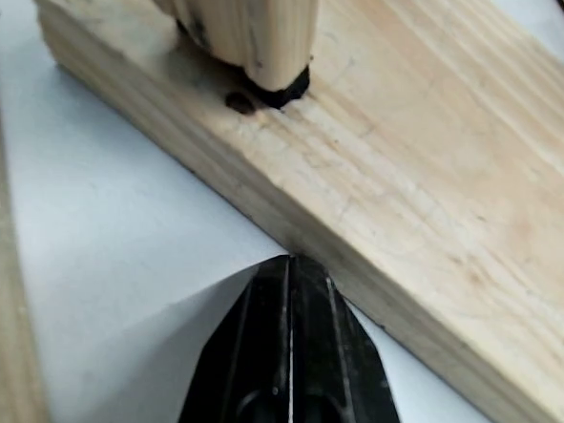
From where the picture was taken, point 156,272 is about 3 in away.
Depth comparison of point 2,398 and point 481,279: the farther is point 481,279.
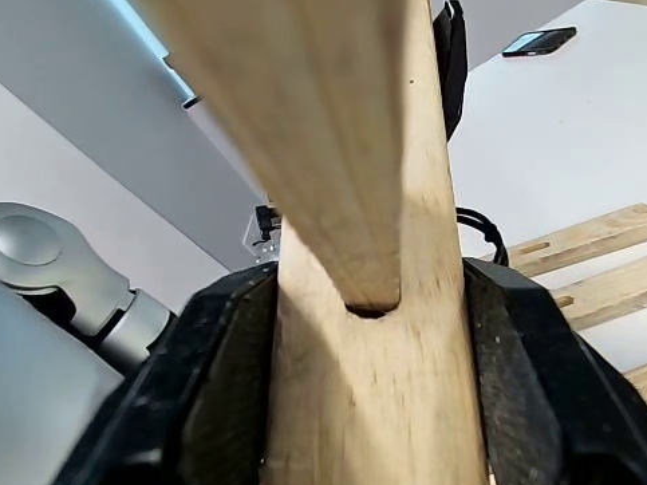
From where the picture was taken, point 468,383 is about 3 in away.
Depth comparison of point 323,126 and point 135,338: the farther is point 135,338.
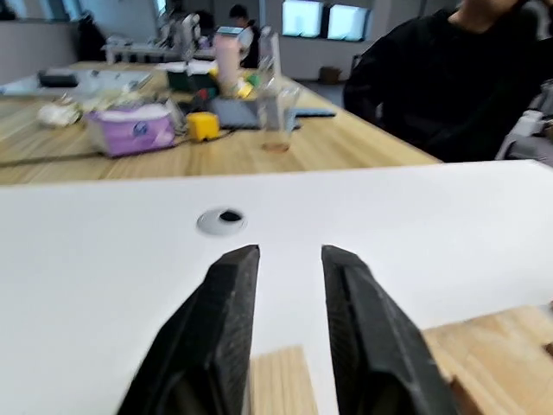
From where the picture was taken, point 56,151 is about 18 in away.
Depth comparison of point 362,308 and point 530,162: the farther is point 530,162.
